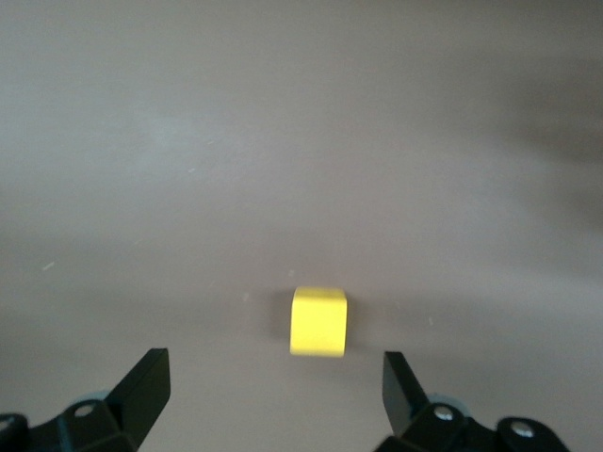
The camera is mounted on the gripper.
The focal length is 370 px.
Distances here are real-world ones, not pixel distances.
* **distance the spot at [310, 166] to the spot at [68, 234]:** 273mm.
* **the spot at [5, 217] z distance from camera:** 397mm.
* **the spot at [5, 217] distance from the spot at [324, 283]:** 357mm.
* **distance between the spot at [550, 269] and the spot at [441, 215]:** 123mm.
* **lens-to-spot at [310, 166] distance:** 374mm.
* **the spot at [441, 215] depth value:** 368mm.
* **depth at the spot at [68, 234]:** 393mm.
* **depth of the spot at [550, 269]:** 364mm.
